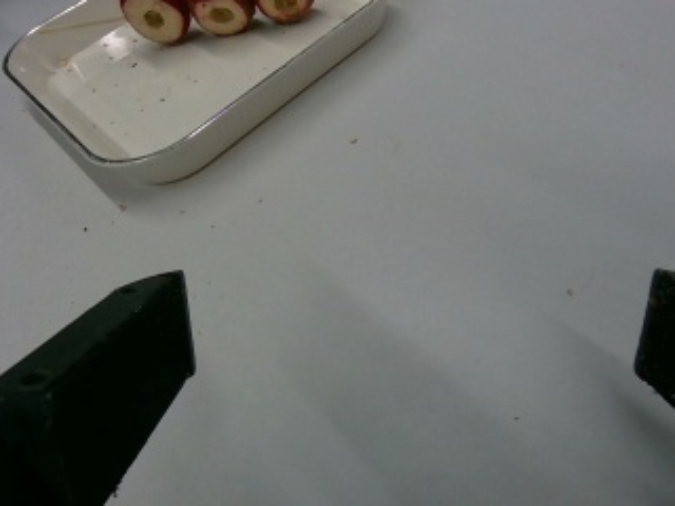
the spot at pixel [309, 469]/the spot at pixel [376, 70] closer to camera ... the spot at pixel [309, 469]
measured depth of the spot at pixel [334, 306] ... 13 centimeters
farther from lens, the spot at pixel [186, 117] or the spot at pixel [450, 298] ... the spot at pixel [186, 117]
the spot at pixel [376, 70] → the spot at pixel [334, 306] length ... 11 centimeters
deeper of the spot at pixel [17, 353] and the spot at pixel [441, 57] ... the spot at pixel [441, 57]
